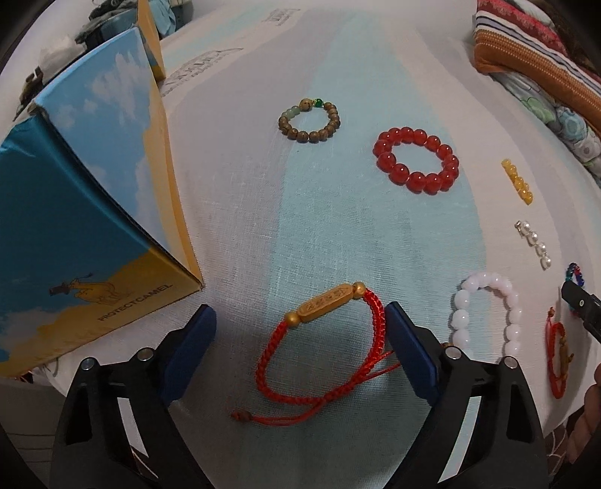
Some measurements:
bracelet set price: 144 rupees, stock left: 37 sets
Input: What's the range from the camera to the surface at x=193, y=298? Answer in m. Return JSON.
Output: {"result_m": 0.116}
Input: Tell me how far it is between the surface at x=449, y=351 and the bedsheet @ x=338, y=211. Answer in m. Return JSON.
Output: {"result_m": 0.098}
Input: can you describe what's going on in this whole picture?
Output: several bracelets and small hair clips are laid out on a pale striped cloth, with a gripper's two jaws reaching in from the bottom. a blue and yellow box stands on the left, and folded fabrics are stacked in the top right corner. part of a hand and another dark tool show at the right edge.
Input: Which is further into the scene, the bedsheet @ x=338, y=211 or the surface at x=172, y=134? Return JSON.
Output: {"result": "surface at x=172, y=134"}
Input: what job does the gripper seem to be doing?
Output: it looks like it's picking up or placing a bracelet on the cloth.
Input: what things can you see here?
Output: bracelets, small clips, a box, folded fabrics, a striped cloth, gripper jaws
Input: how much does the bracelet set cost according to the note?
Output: 144 rupees
